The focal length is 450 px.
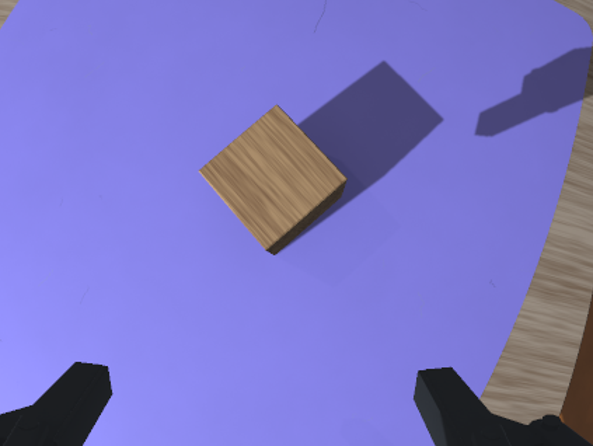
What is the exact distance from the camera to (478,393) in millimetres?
218

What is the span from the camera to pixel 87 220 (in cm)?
23.7

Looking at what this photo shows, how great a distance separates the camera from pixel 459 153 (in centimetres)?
23.4

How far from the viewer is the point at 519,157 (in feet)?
0.761

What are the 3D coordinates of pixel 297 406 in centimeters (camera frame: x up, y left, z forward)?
(-9.5, -0.2, 22.1)

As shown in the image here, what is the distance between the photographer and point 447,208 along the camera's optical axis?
0.755 ft

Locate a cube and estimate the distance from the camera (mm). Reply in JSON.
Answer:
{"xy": [275, 180], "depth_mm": 189}

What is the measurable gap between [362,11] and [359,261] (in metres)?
0.146

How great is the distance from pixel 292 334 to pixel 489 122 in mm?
159

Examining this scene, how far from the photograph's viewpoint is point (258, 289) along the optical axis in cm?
22.9

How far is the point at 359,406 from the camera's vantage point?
220 mm

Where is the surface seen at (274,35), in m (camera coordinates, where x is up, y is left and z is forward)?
(0.109, 0.012, 0.246)

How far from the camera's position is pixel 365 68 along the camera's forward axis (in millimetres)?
241
